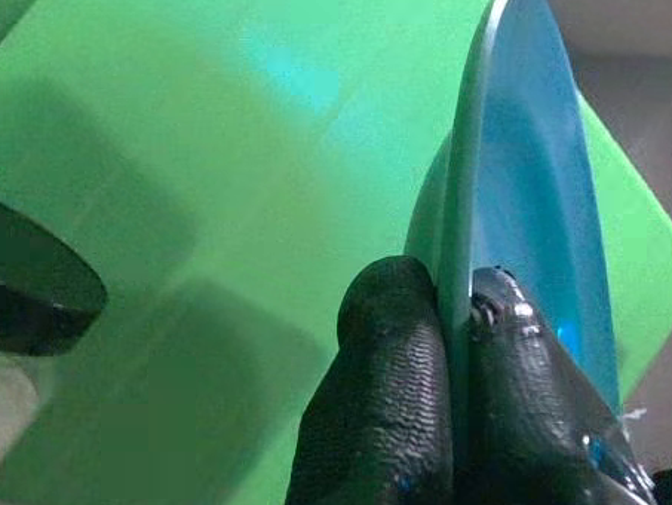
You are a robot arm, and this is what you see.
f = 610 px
pixel 257,220 z-depth	41 centimeters
which farther pixel 287,0 or pixel 491,456	pixel 287,0
pixel 288,156 range from camera	41 centimeters
lens-to-pixel 376,376 distance	6 centimeters
depth of pixel 555,195	22 centimeters
real distance pixel 376,376 to pixel 555,195	18 centimeters
